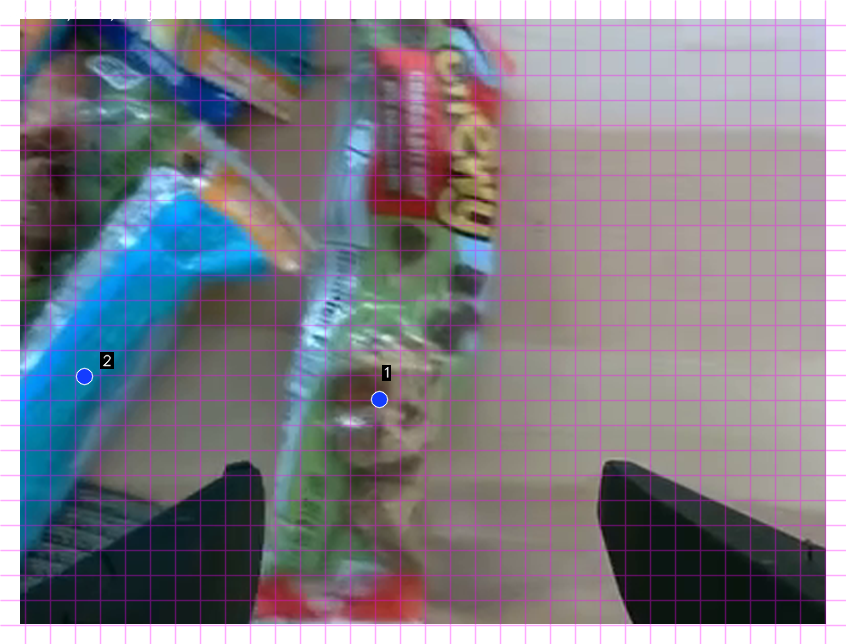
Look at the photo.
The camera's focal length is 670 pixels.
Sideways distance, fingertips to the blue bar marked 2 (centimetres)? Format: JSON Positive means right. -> {"right_cm": -7.0}
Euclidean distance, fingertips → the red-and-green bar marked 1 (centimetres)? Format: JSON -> {"answer_cm": 2.8}
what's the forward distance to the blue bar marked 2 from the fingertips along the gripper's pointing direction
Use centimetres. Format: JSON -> {"answer_cm": 2.9}
